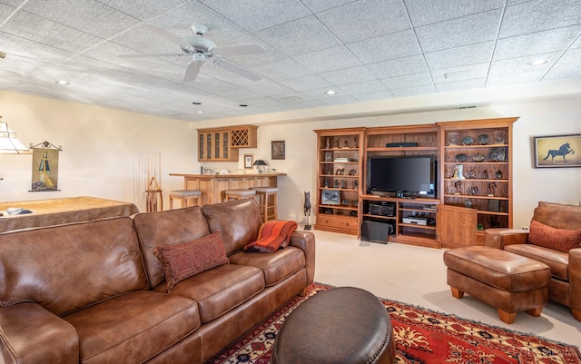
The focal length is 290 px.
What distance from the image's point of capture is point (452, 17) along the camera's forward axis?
2326mm

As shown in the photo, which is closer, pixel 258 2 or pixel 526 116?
pixel 258 2

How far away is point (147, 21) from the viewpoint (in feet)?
8.02

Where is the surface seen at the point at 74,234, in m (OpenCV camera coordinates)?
(-1.36, 0.33, 1.83)

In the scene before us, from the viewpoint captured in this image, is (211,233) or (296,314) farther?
(211,233)

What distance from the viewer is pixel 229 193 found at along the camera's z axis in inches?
214

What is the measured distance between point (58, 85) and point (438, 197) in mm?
6261

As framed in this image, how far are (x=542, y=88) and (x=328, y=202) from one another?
3803mm

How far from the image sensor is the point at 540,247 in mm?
3066

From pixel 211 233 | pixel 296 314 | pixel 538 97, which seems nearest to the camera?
pixel 296 314

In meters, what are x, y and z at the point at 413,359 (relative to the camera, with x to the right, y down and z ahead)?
(0.83, 1.20, 1.96)

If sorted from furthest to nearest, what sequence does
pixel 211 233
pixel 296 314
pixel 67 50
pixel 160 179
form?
pixel 160 179 → pixel 67 50 → pixel 211 233 → pixel 296 314

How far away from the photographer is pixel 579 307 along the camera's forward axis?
2.43 meters

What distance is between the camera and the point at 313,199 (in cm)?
650

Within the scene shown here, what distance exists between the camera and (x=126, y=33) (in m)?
2.65

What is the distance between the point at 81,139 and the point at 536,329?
7152mm

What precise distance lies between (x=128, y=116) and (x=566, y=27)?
706cm

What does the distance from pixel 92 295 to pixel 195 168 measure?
6527 millimetres

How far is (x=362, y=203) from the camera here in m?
5.58

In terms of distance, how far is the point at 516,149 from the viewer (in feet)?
14.9

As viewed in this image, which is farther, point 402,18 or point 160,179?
point 160,179

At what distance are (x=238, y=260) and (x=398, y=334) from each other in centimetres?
142

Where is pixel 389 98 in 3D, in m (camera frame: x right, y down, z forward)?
(1.72, -1.44, 5.04)
